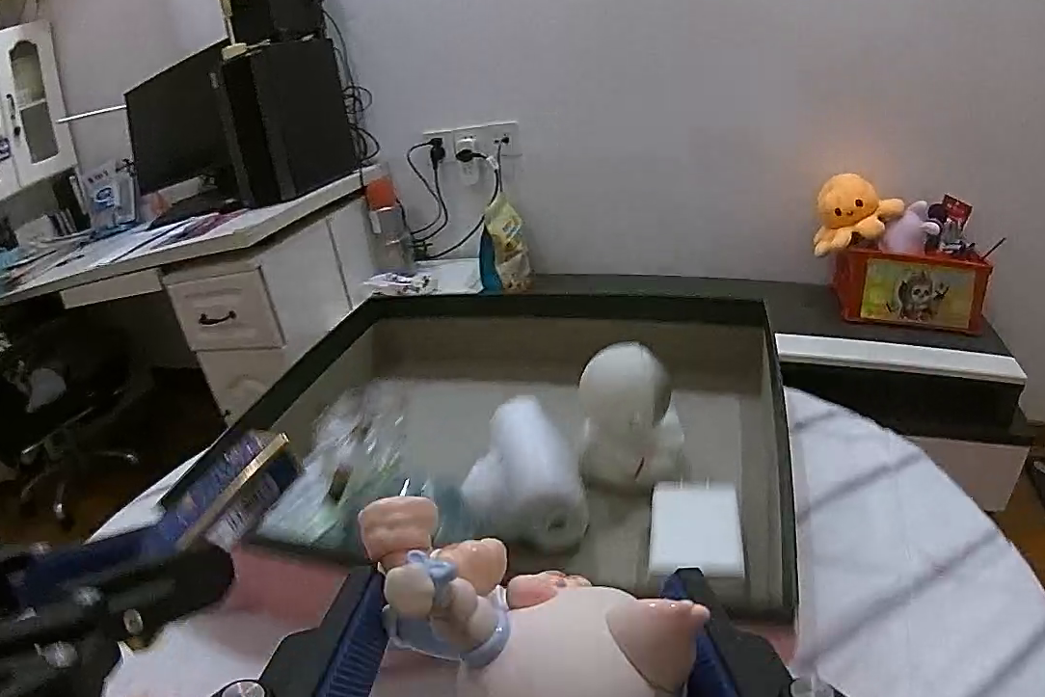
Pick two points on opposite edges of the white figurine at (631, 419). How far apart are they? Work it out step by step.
Actual size: about 6.9 cm
Edges: (630, 342), (632, 489)
Size in the image = sqrt((632 - 630)^2 + (489 - 342)^2) = 147 px
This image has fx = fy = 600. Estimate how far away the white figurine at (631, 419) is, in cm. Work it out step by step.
Depth = focal length * actual size / size in the image = 600 * 6.9 / 147 = 28.2 cm
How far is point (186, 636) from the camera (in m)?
0.246
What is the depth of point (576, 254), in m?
1.382
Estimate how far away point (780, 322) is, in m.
1.080
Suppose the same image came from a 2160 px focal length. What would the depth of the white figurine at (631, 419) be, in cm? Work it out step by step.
Depth = focal length * actual size / size in the image = 2160 * 6.9 / 147 = 101.4 cm
